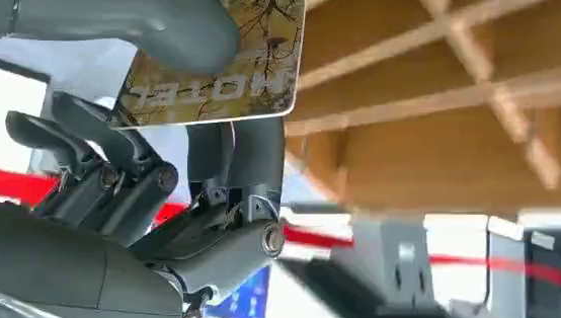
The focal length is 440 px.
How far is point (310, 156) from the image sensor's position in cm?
22.7

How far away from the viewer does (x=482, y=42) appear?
121 mm

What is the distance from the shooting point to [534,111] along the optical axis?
14.2 centimetres

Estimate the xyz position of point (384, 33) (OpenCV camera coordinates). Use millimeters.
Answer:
(28, -34, 122)

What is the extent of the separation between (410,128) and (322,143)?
47 mm

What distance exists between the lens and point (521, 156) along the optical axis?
165 mm

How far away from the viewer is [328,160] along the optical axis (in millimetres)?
231

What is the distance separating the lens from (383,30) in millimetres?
122

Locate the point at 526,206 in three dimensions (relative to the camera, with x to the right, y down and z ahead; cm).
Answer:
(8.3, 1.6, 15.9)

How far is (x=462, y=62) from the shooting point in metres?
0.129

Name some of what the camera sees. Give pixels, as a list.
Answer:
- hotel card (266, 41)

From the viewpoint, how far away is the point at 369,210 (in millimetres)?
208
